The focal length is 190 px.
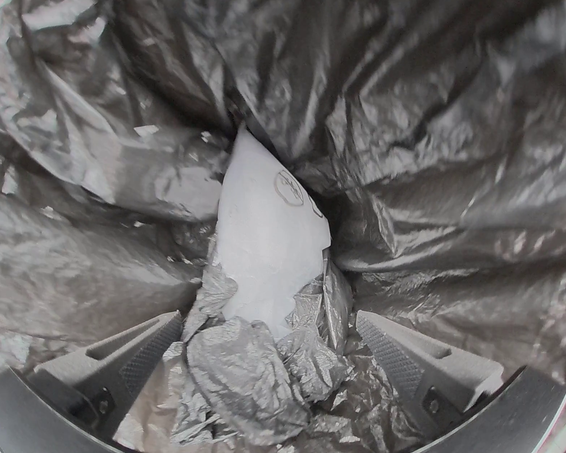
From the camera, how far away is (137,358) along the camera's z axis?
47 mm

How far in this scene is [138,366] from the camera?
4.7 centimetres

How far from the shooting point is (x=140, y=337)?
0.054 m

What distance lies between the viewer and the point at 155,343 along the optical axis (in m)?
0.060

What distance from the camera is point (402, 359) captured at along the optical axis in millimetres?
55
